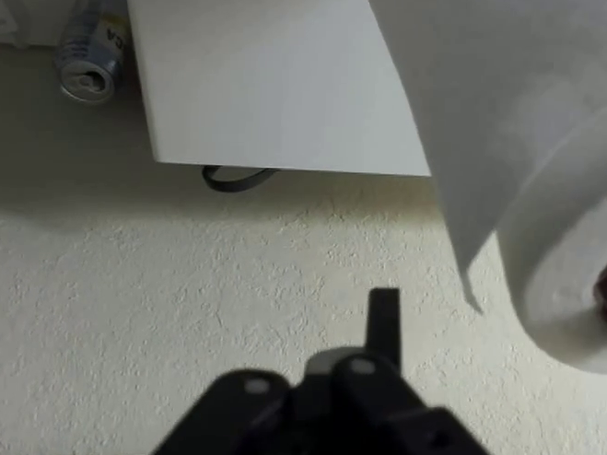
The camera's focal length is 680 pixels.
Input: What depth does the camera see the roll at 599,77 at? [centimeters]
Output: About 12.4 cm
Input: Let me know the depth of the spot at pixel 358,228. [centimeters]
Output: About 65.3 cm
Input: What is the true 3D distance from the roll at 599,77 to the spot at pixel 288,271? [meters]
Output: About 0.505 m
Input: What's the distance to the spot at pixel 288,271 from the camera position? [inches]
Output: About 24.4 in
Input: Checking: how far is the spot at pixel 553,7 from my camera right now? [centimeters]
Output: About 13.7 cm
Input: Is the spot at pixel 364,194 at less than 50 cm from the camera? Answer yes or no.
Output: No
